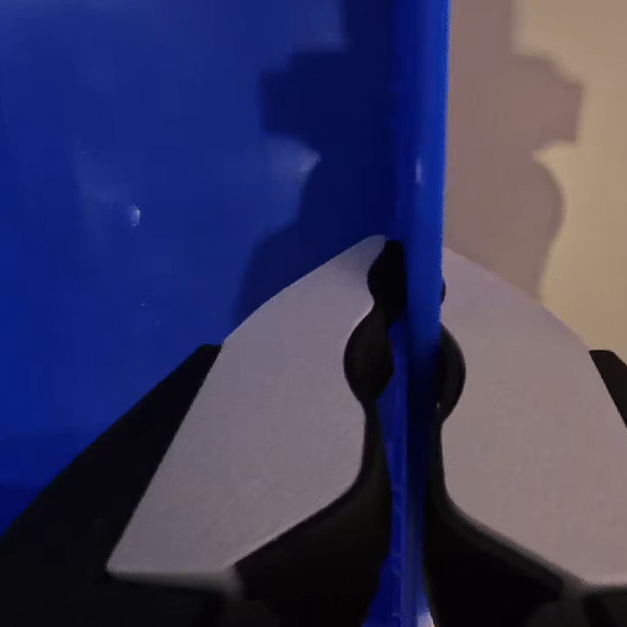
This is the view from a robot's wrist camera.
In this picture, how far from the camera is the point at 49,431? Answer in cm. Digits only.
25.9
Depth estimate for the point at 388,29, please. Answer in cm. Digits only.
16.0
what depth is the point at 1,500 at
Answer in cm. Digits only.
27.0
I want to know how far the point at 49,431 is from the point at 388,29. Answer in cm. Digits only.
20.1
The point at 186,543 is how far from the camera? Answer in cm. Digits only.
6.9
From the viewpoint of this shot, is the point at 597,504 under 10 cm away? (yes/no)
Yes.
